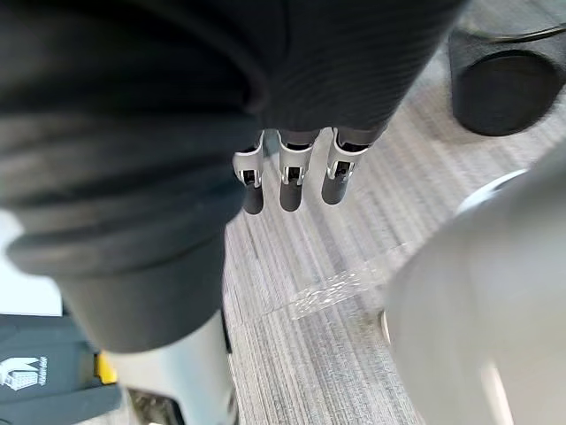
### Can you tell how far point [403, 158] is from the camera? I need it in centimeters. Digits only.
57.9

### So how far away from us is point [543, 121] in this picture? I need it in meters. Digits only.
0.473

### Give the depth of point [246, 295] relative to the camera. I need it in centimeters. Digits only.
71.5

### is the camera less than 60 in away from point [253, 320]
Yes.

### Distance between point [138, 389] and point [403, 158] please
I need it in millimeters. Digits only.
629

